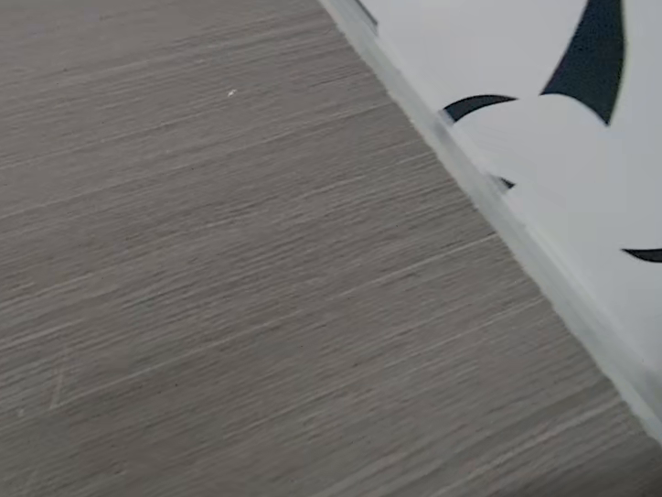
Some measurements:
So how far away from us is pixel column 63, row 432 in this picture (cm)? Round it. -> 23cm
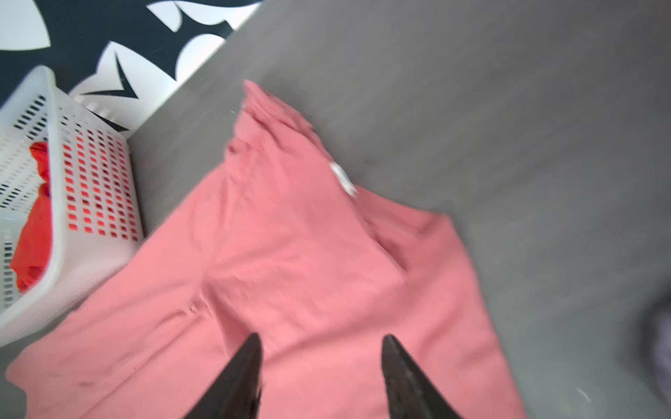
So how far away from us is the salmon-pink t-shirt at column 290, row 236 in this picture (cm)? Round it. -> 24cm
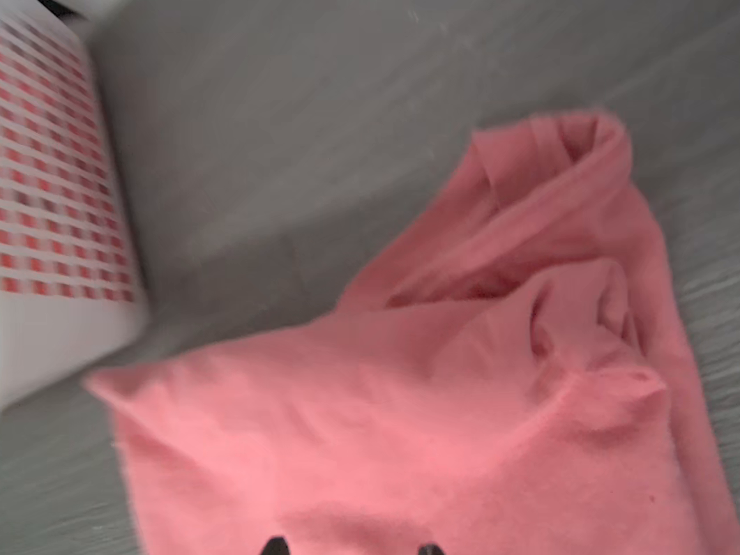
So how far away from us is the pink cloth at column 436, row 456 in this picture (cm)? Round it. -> 16cm
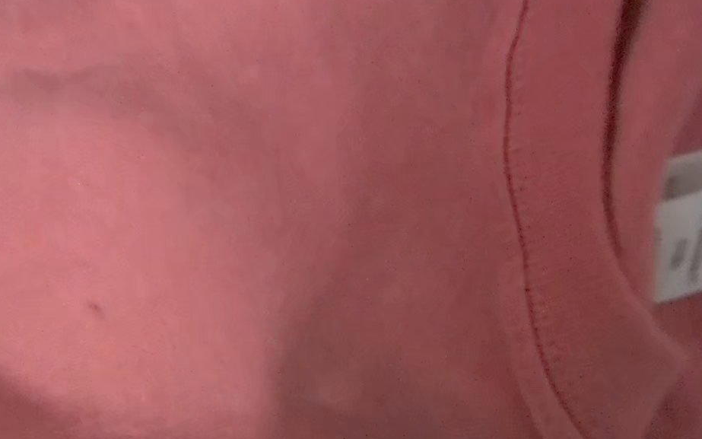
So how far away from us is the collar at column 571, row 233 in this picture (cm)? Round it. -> 9cm
